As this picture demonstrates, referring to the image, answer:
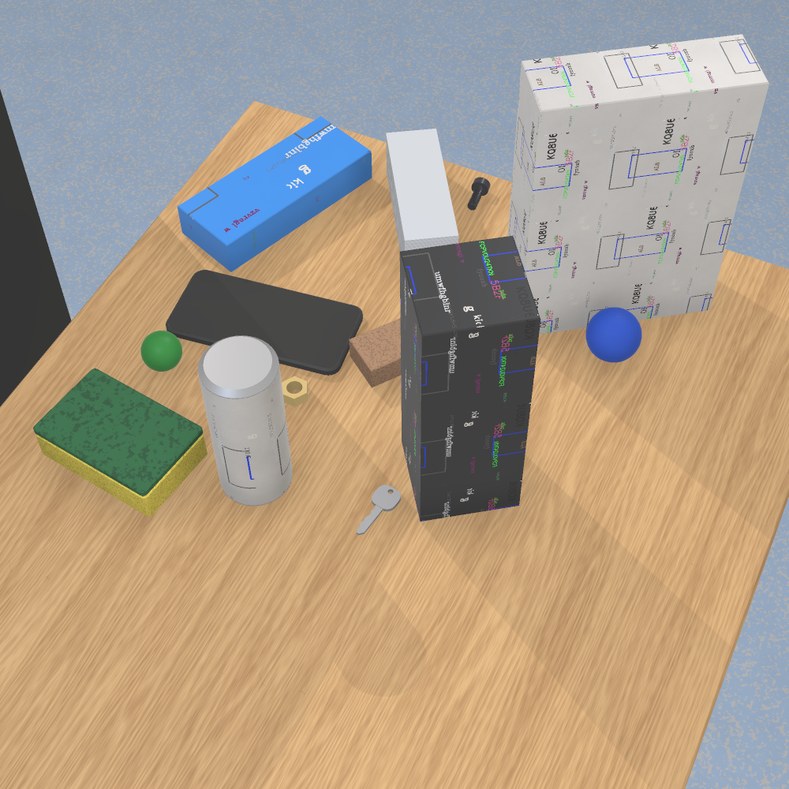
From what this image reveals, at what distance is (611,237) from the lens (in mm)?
978

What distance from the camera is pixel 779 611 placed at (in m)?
1.944

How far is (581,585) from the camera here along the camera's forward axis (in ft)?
2.996

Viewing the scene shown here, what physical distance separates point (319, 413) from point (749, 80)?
389 mm

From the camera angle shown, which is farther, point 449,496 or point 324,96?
point 324,96

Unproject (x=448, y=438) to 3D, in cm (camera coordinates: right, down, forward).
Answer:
(3.5, 2.9, 87.2)

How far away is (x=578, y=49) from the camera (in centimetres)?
275.2

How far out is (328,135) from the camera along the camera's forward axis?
1.153 meters

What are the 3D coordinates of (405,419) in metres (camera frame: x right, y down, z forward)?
(0.008, 0.018, 0.937)

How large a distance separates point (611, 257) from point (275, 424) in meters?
0.291

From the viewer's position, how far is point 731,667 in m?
1.890

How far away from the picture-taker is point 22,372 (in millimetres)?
1643

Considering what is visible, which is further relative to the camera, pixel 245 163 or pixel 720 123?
pixel 245 163

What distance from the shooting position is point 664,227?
0.980 metres

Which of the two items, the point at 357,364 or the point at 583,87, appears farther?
the point at 357,364

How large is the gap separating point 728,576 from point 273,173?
0.501 metres

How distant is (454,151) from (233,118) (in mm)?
447

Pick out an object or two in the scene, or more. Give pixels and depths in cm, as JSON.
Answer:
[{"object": "block", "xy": [419, 190], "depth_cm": 109.0}, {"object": "ball", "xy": [161, 350], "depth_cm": 101.0}]
